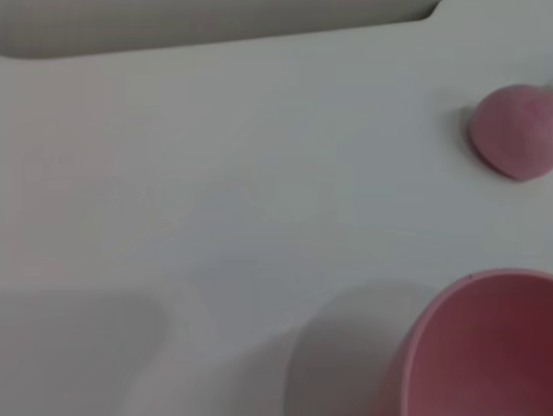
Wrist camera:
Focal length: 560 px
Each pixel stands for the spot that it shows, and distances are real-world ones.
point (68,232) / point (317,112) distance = 6.8 inches
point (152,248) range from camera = 10.3 inches
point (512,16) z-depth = 20.1 inches
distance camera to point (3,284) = 9.0 inches
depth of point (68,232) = 9.9 inches
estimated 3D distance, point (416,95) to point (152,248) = 9.0 inches
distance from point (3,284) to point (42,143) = 3.0 inches
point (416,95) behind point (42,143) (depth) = 4.9 inches
